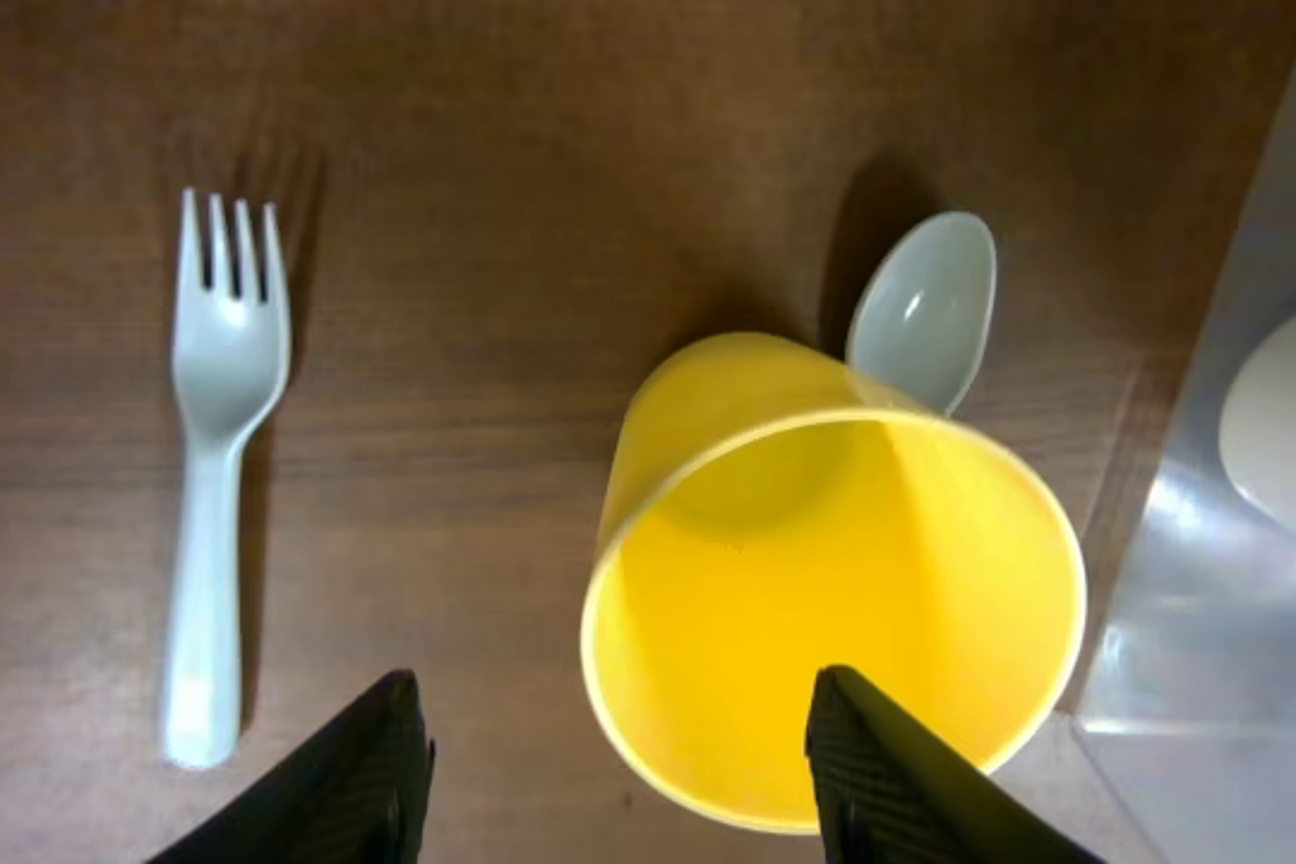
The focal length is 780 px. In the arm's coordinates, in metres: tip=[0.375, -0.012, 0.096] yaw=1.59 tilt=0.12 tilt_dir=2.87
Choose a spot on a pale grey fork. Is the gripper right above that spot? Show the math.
Pale grey fork: at (231, 303)
Going straight down, the gripper lands at: (609, 428)
Gap right in the picture: about -0.084 m
Gap up in the picture: about 0.032 m
Picture right, in the arm's axes = (cos(yaw), sin(yaw)) = (cos(1.59), sin(1.59)) = (-0.019, 1.000)
Picture up, in the arm's axes = (-sin(yaw), cos(yaw)) = (-1.000, -0.019)
Move = gap right * picture right + gap up * picture up = -0.084 * (-0.019, 1.000) + 0.032 * (-1.000, -0.019) = (-0.030, -0.085) m
Goal = tip + move = (0.375, -0.012) + (-0.030, -0.085) = (0.345, -0.097) m
Length of the move = sqrt((-0.030)^2 + (-0.085)^2) = 0.090 m
Lined up (within 0.02 m)? 0.090 >= 0.02, so no
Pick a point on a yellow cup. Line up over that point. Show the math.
Yellow cup: at (834, 531)
Going straight down, the gripper lands at: (609, 428)
Gap right in the picture: about 0.053 m
Gap up in the picture: about -0.018 m
Picture right, in the arm's axes = (cos(yaw), sin(yaw)) = (cos(1.59), sin(1.59)) = (-0.019, 1.000)
Picture up, in the arm's axes = (-sin(yaw), cos(yaw)) = (-1.000, -0.019)
Move = gap right * picture right + gap up * picture up = 0.053 * (-0.019, 1.000) + (-0.018) * (-1.000, -0.019) = (0.017, 0.053) m
Goal = tip + move = (0.375, -0.012) + (0.017, 0.053) = (0.392, 0.041) m
Length of the move = sqrt(0.017^2 + 0.053^2) = 0.056 m
Lined up to begin with (within 0.02 m)? 0.056 >= 0.02, so no
